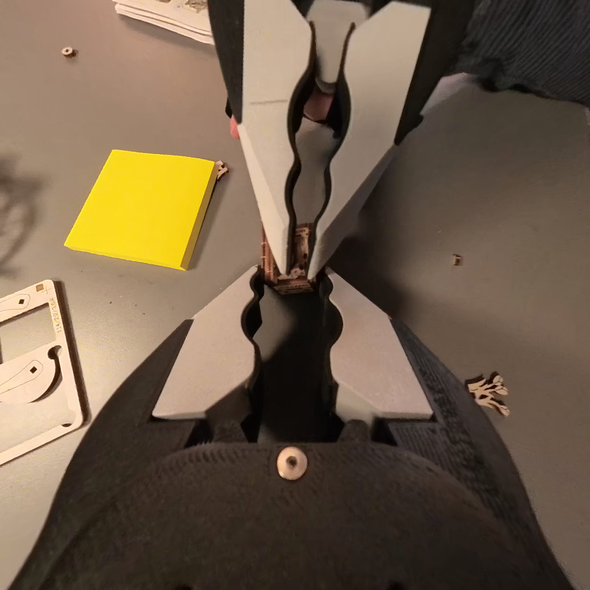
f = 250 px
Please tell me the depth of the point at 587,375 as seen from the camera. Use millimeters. 135
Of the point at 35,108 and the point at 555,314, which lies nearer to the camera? point at 555,314
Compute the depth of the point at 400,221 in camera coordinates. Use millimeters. 164
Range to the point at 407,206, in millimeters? 168
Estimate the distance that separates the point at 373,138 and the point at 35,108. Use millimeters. 273
